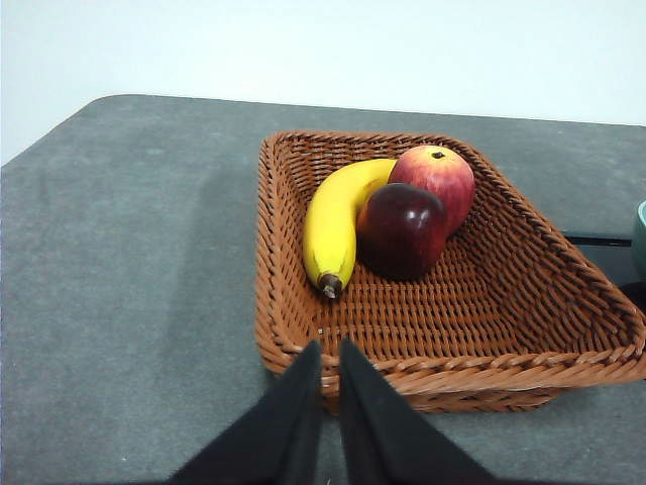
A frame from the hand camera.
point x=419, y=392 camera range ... 0.193 metres
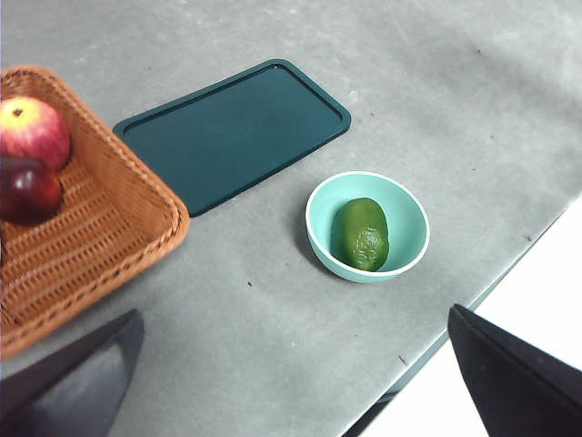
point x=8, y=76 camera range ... 0.441 metres
